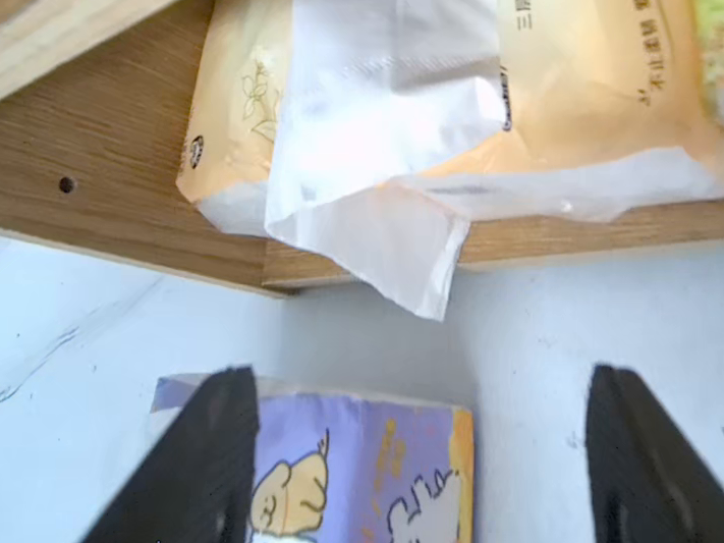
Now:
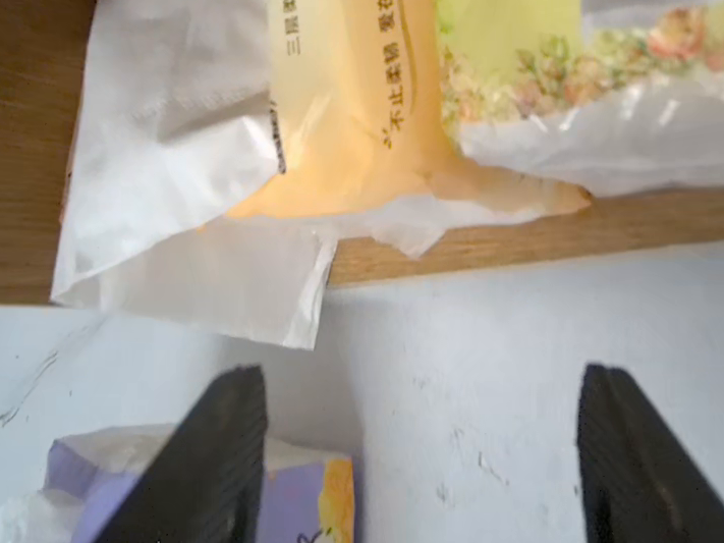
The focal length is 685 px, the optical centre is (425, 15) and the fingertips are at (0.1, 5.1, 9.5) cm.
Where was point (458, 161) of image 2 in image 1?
[709, 122]
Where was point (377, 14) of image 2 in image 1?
out of view
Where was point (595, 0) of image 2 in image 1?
out of view
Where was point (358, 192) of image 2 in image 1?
[599, 146]
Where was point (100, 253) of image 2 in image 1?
[323, 185]
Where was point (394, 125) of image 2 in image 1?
[654, 86]
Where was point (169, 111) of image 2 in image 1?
[396, 67]
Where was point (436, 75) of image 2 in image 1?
[698, 47]
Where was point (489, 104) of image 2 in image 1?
out of view
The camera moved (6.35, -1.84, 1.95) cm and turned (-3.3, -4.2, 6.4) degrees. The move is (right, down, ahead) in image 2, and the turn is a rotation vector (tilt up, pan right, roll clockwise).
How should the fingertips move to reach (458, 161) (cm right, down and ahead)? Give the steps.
Same point in image 1: (709, 122)
Lens distortion: small
Without the rotation = (709, 122) rotated by (3.3, 4.2, -6.4) degrees = (776, 49)
Shift in x = 776 - 458 = 318 px
Pixels from centre = 776 - 425 = 351 px
Depth = (focal length · move right - pixels from centre · move ahead) / shift = (685 · 6.35 - 351 · 1.95) / 318 = (4349.75 - 684.45) / 318 = 3665.3 / 318 = 11.5 cm
Right of the camera ≈ 0.6 cm
Down from the camera ≈ 2.3 cm
Offset = (right, down, depth) - fingertips = (0.6, 2.3, 11.5) - (0.1, 5.1, 9.5) = (0.5, -2.8, 2.0) cm
If I closed now, would that point be between the fingertips? no
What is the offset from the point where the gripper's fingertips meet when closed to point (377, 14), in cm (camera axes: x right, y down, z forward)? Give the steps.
Same point in image 1: out of view, so can't triangulate
Estimated depth ≈ 12.4 cm
Right of the camera = (x - centre x) · depth / focal length = (377 - 425) · 12.4 / 685 = -0.9 cm
Down from the camera = (y - centre y) · depth / focal length = (14 - 15) · 12.4 / 685 = 0.0 cm
Offset = (right, down, depth) - fingertips = (-0.9, 0.0, 12.4) - (0.1, 5.1, 9.5) = (-1.0, -5.1, 2.9) cm
If I closed now, would that point be between the fingertips? no
